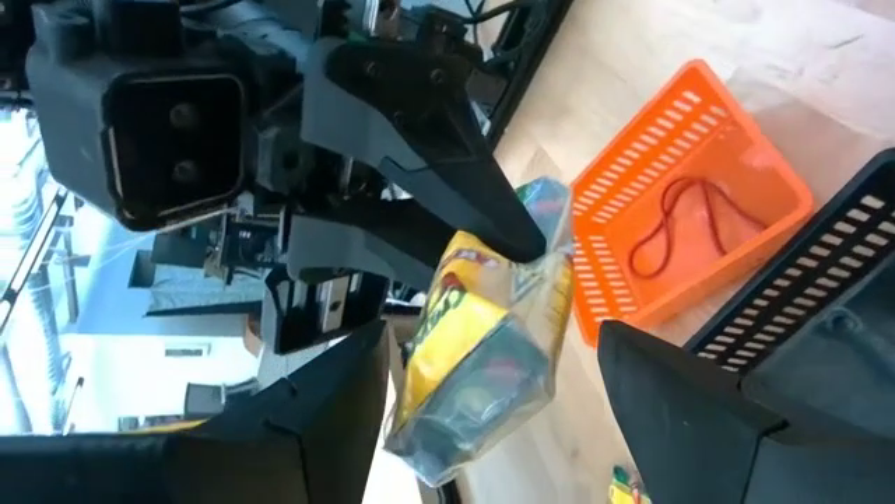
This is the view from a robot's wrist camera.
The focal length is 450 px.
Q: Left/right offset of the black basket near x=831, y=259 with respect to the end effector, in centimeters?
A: right 16.8
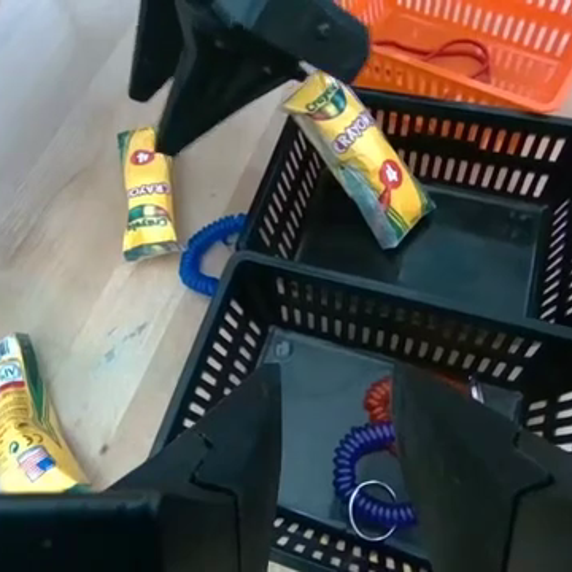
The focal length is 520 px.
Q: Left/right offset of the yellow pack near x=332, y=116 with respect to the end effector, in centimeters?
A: right 1.2
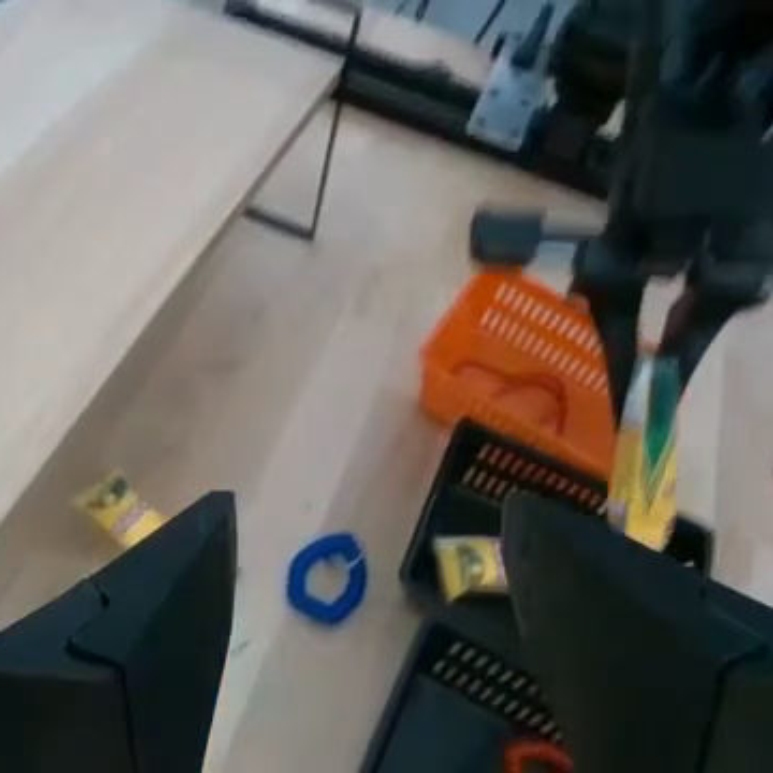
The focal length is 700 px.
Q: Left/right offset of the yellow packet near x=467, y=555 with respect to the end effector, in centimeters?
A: right 8.1
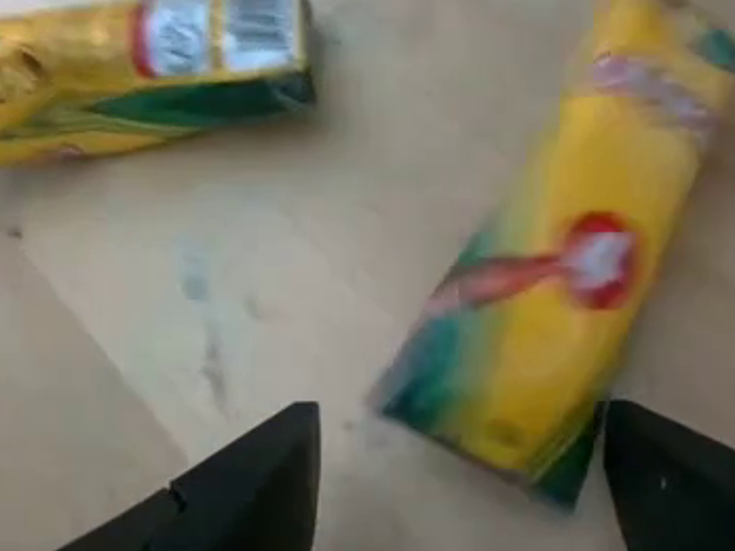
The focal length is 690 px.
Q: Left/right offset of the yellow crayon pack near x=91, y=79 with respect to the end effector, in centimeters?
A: left 7.3
